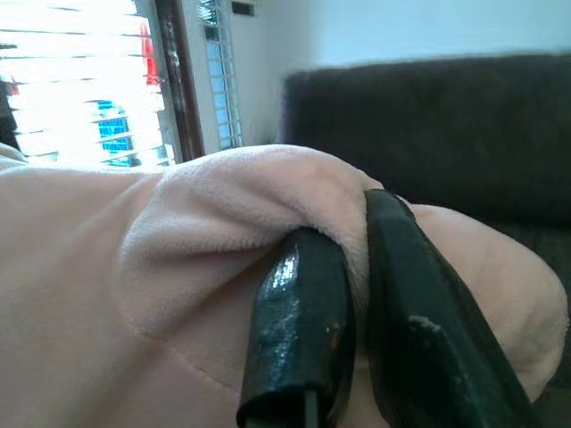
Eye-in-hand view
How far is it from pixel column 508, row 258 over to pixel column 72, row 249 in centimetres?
11.7 centimetres.
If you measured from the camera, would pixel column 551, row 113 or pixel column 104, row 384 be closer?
Pixel column 104, row 384.
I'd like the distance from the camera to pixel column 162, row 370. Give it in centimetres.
8.4 centimetres.
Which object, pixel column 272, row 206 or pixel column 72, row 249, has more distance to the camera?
Pixel column 72, row 249.
